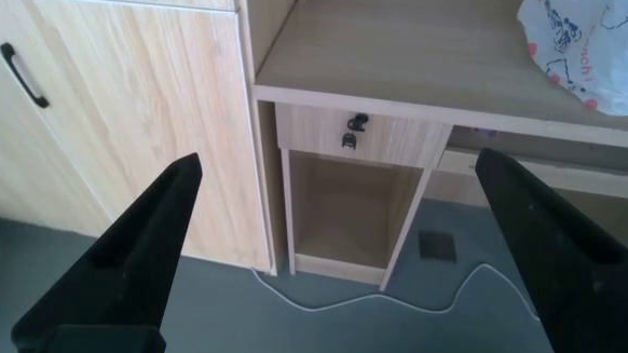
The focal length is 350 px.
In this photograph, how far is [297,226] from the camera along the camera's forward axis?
3.044ft

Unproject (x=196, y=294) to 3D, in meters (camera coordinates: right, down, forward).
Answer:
(-0.335, 0.334, 1.006)

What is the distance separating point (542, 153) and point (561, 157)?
0.102 feet

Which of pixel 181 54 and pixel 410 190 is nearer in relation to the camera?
pixel 181 54

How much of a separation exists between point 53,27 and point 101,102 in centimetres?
13.4

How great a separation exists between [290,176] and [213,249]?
0.37m

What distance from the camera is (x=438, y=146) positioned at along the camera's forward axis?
1.980 ft

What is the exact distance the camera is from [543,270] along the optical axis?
0.10 m

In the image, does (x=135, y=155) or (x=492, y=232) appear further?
(x=492, y=232)

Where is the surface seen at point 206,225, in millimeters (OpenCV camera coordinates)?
(-264, 118, 865)

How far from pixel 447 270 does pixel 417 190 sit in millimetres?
504

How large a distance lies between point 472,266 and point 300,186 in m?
0.61

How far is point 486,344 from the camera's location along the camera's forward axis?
0.97 metres

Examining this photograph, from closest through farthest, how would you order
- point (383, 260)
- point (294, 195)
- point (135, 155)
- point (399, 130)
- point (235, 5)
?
1. point (235, 5)
2. point (399, 130)
3. point (135, 155)
4. point (294, 195)
5. point (383, 260)

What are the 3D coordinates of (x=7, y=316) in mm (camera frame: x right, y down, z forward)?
(-821, 375, 934)

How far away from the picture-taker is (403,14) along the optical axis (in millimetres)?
721

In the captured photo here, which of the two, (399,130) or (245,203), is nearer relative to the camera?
(399,130)

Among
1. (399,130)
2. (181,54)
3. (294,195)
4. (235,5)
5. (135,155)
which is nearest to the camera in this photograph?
(235,5)

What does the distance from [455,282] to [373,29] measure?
30.47 inches

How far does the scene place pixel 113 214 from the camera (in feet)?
2.97

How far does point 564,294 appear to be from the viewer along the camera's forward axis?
0.09 metres

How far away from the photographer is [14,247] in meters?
1.05

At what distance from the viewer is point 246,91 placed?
22.08 inches
